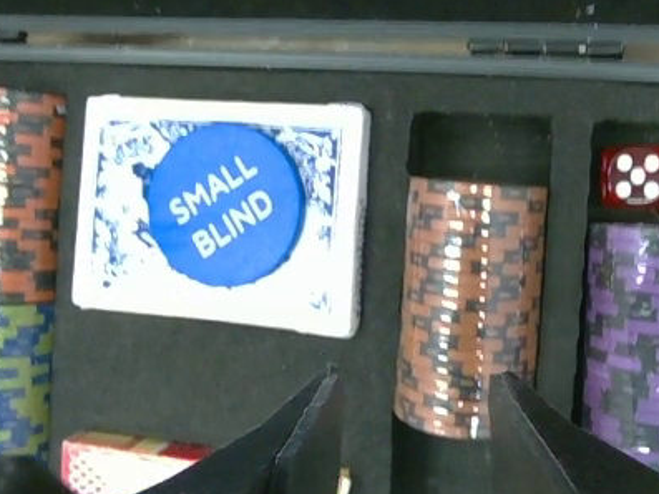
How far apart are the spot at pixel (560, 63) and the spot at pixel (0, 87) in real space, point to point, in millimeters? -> 169 millimeters.
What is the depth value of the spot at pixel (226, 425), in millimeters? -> 231 millimeters.
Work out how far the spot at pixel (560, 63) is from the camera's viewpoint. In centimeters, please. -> 19.3 centimeters.
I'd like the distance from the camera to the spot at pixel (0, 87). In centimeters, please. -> 23.3 centimeters.
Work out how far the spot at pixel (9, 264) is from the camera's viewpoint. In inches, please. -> 9.4 inches.
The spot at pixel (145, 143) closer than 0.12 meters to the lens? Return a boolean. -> False
